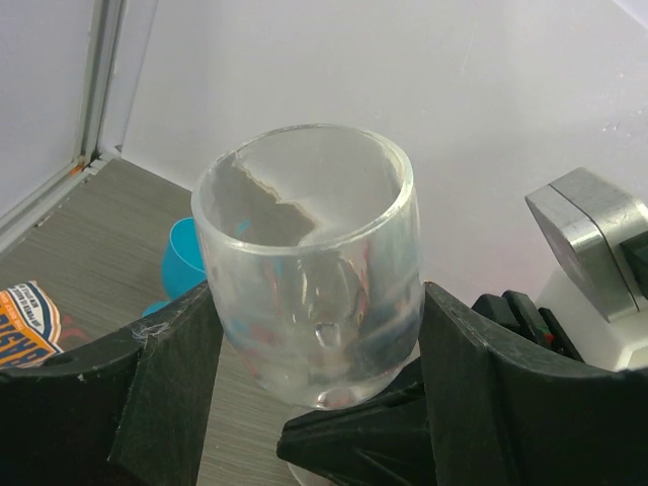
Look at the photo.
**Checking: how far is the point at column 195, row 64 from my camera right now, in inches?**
24.2 inches.

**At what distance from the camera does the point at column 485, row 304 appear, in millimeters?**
164 millimeters.

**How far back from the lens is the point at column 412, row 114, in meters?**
0.639 meters.

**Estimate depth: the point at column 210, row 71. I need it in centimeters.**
62.0 centimeters.

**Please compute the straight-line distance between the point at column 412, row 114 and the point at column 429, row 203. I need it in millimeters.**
173 millimeters.

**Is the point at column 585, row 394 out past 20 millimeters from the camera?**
Yes.

